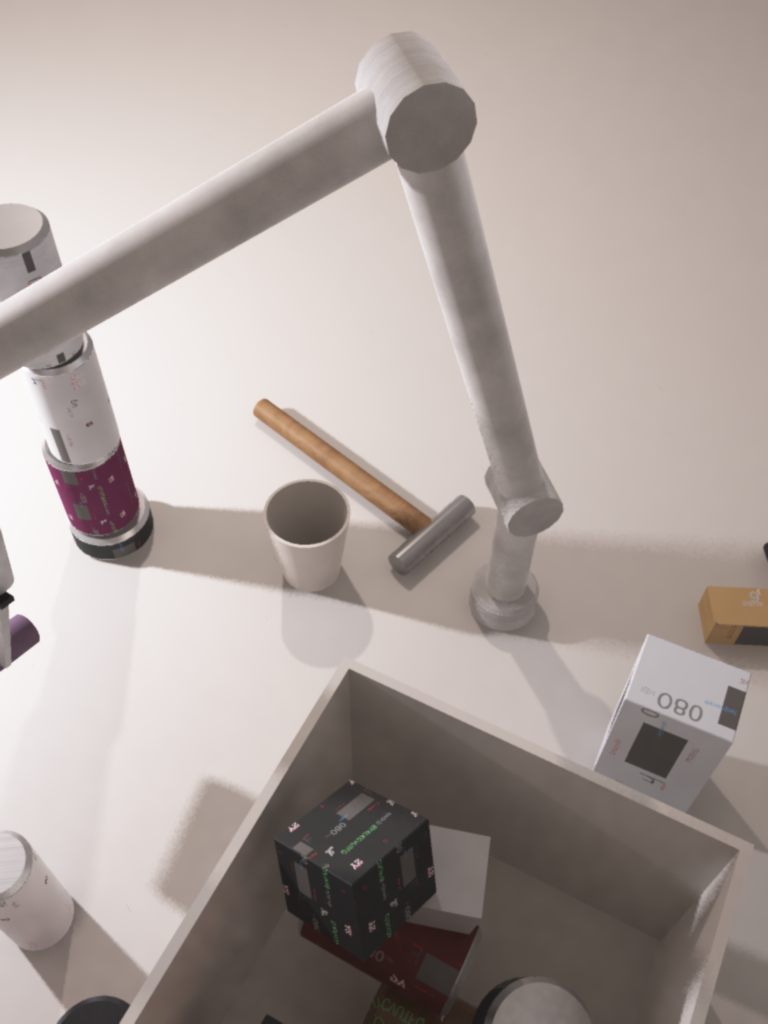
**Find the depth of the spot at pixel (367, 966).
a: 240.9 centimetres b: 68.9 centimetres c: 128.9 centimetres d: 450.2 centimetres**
b

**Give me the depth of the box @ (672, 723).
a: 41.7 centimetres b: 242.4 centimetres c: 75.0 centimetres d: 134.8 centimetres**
c

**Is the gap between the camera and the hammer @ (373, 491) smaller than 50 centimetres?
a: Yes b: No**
b

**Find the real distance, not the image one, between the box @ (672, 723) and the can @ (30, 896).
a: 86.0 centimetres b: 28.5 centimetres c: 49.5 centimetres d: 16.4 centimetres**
c

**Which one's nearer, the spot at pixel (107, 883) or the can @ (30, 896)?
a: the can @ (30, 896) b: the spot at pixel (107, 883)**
a

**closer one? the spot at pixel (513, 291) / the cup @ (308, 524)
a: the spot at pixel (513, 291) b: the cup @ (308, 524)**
b

